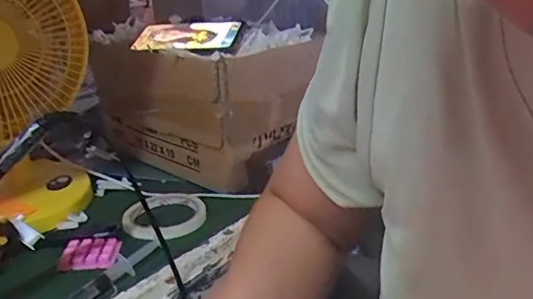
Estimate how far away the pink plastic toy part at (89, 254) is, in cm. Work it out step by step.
Opposite edges: (60, 255), (119, 252)
Real size ≈ 6.4 cm
Apparent size = √((119 − 60)² + (255 − 252)²) = 59 px
Focal length ≈ 490 px
Depth = focal length × real size ÷ apparent size = 490 × 6.4 ÷ 59 = 53.2 cm
